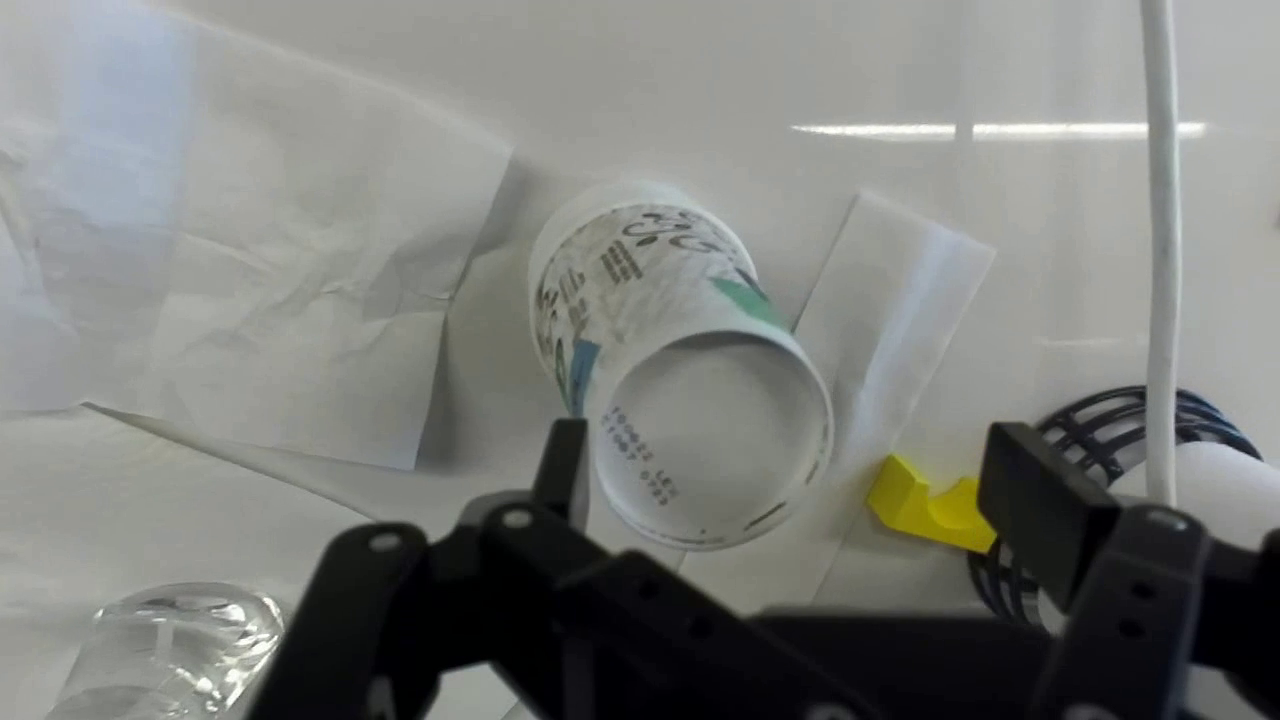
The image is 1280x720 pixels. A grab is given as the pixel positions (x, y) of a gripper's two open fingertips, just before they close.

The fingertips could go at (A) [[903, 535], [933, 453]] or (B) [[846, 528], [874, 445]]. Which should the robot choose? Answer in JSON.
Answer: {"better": "A", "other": "misses"}

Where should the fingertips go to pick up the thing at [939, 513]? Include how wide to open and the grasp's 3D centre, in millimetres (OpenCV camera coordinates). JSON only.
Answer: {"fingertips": [[913, 540], [949, 468]], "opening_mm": 45, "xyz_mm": [154, 76, 393]}

